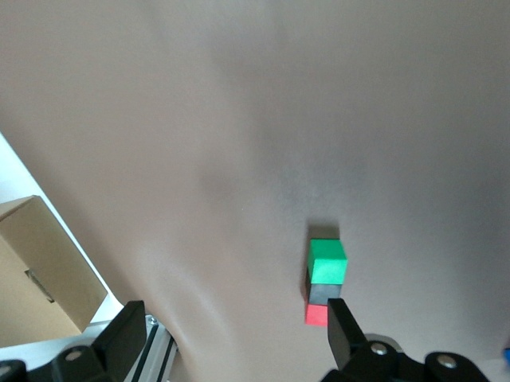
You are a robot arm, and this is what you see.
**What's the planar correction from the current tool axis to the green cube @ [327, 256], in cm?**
9 cm right; 3 cm down

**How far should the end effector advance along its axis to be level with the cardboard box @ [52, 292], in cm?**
Approximately 17 cm

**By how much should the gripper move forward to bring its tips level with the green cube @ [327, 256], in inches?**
Approximately 6 in

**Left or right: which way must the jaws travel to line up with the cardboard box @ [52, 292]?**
Left

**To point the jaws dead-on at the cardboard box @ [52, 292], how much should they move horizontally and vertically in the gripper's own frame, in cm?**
21 cm left; 7 cm down

